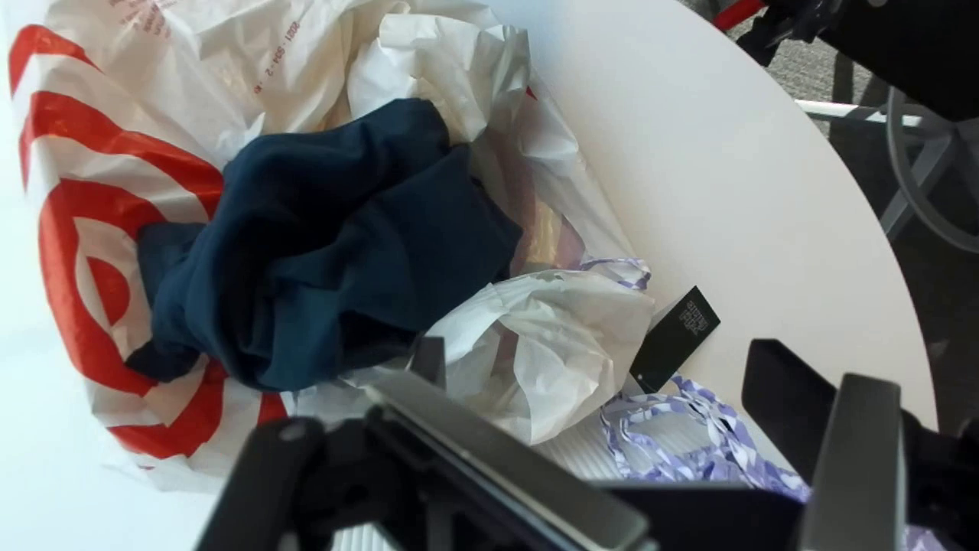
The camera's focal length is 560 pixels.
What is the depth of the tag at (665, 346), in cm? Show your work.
Real size ≈ 8.6 cm
Endpoints: (637, 379), (706, 301)
Size in the image = √((706 - 637)² + (379 - 301)²) = 104 px
Distance = focal length · real size / size in the image = 560 · 8.6 / 104 = 46.3 cm
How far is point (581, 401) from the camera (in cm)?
35.0
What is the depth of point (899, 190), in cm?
117.2
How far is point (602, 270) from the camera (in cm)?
41.4
